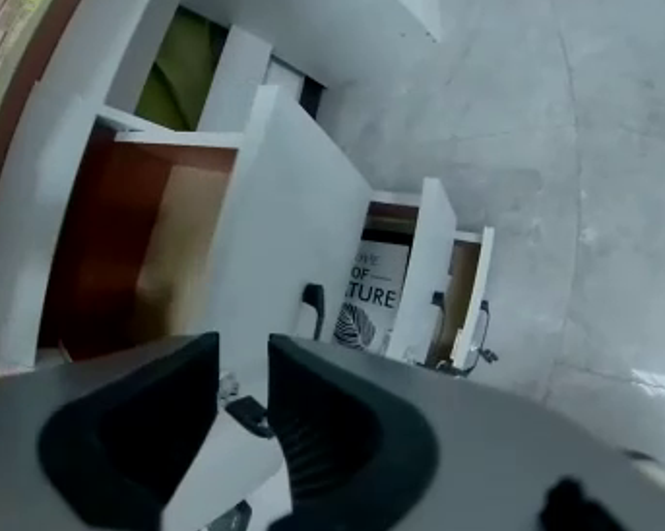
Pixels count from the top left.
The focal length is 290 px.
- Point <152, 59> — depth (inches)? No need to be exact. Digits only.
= 20
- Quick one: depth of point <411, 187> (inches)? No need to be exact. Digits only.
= 28
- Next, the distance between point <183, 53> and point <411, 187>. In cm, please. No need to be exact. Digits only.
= 75
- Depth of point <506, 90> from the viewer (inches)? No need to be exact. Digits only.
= 22
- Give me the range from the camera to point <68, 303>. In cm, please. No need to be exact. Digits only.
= 28
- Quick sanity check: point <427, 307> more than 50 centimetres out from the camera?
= nope
